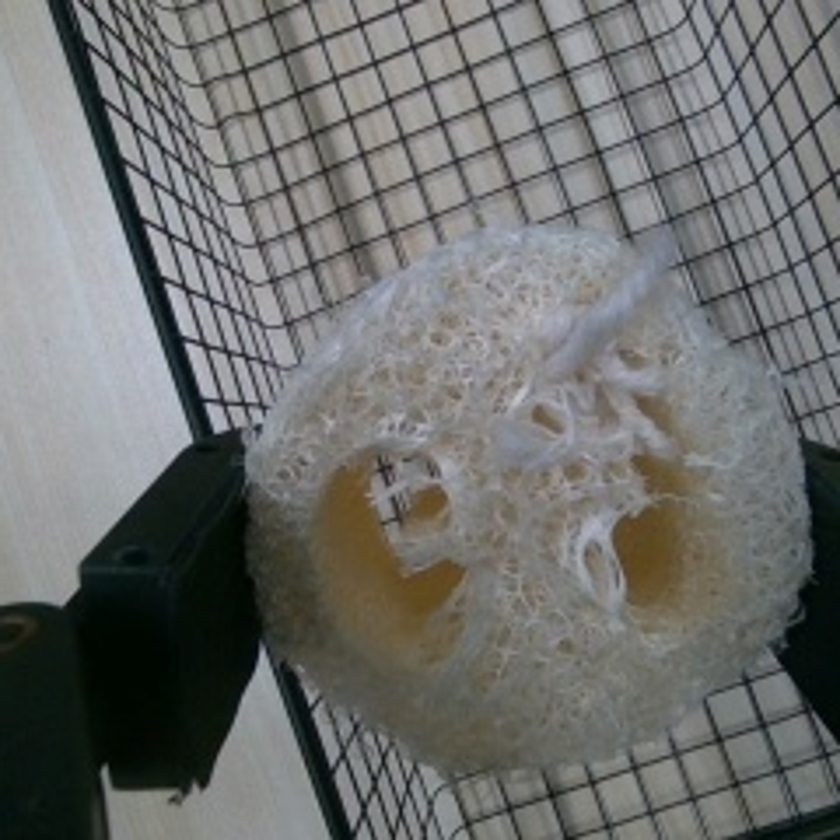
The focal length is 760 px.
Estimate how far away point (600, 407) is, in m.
0.067
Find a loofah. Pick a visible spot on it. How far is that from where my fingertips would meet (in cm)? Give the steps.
Where the fingertips would meet: pixel (492, 478), depth ≈ 11.2 cm
Loofah: pixel (530, 512), depth ≈ 6.8 cm
Forward = object depth − fingertip depth = 6.8 − 11.2 = -4.4 cm
Right of the fingertips ≈ 0.0 cm
Down from the fingertips ≈ 0.0 cm
Straight-line distance = √(forward² + right² + down²) = √((-4.4)² + 0.0² + 0.0²) = 4.4 cm
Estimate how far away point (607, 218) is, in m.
0.218
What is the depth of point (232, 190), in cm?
23.1
